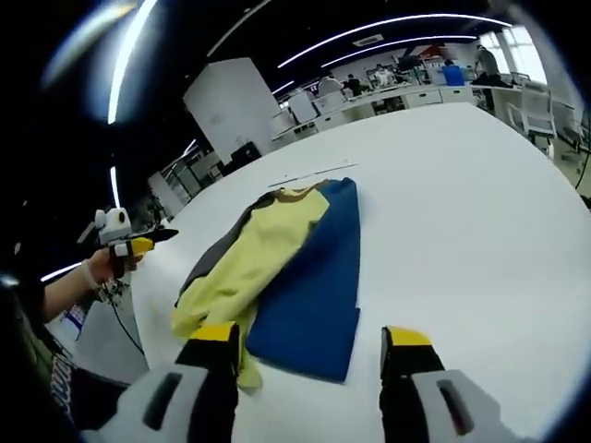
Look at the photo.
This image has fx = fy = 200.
The depth of point (415, 259) is 16.1 cm.
Between point (411, 150) and point (414, 363), the distance is 39.1 cm.
Point (207, 286) and point (355, 219) sit about 23.2 cm from each other.
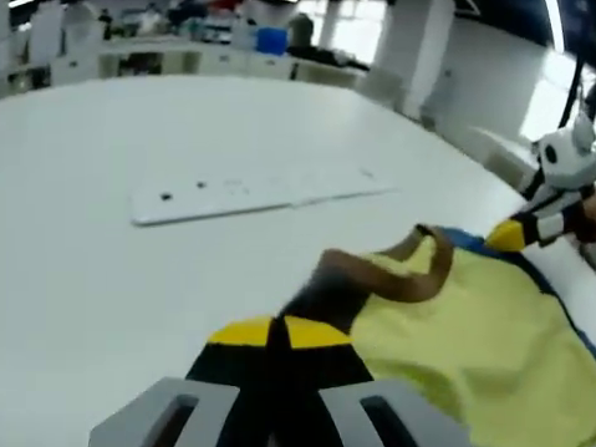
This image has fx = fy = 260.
The depth of point (463, 238) is 22.9 cm.
Between point (327, 143) and point (224, 55), the distance is 177.6 cm.
Point (463, 238) and point (177, 218) sit about 26.2 cm from each other.
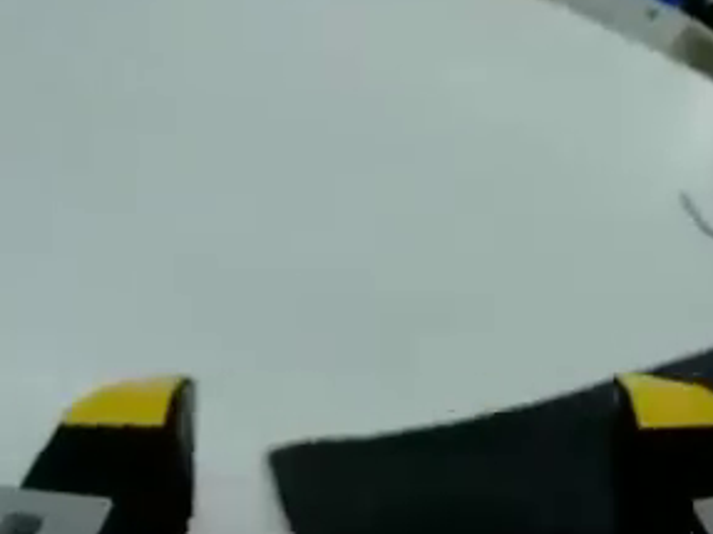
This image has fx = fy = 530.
The depth of point (272, 507) is 14.2 cm.
Between point (75, 232) and point (155, 403), the distance is 11.3 cm.
Point (272, 507) and point (609, 348) sit about 16.9 cm from each other.
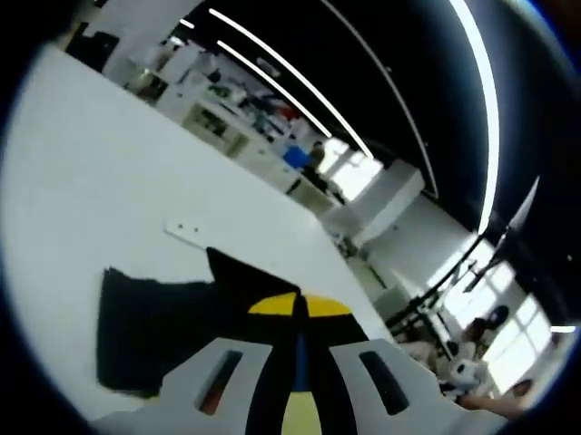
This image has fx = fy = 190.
The depth of point (148, 302) is 15.7 cm.
Between point (242, 188) and point (260, 163), the distance is 154.0 cm.
Point (430, 198) and point (160, 233) sit about 521.4 cm from each other.
